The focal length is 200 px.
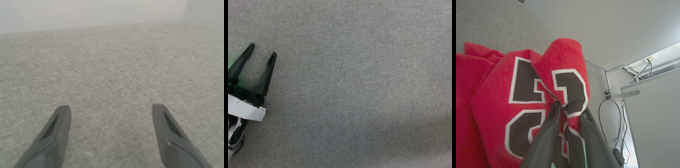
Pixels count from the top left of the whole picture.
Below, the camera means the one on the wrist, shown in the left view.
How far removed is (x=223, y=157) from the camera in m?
0.14

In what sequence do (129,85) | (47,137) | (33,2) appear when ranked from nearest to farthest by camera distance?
(47,137), (129,85), (33,2)

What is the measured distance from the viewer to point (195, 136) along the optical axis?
15.5 centimetres

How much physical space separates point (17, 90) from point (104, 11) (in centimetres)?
31.6

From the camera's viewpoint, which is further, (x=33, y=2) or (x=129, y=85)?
(x=33, y=2)

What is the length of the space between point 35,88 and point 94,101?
4.9 cm

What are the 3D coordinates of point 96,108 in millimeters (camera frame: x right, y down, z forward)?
(-12, 19, 160)

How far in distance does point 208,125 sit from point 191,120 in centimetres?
1.6

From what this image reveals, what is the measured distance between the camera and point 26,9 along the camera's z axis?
0.33 m

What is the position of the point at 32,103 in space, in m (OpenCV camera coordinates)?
(-0.059, 0.015, 0.152)

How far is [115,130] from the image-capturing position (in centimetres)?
14.6

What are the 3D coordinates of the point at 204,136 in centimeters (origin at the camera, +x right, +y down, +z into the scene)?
(7.1, 4.0, 15.7)

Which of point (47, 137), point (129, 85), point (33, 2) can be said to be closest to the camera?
point (47, 137)

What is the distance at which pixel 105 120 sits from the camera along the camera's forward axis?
15.2 centimetres

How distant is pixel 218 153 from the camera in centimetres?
14.6

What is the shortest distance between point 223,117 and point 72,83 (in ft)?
0.45

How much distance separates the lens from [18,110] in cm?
14.6

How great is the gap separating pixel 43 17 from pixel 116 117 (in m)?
0.27

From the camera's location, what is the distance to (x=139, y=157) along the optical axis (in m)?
0.13

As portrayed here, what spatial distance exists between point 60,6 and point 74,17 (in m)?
0.04

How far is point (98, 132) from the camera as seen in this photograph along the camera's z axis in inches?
5.59

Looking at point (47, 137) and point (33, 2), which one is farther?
point (33, 2)
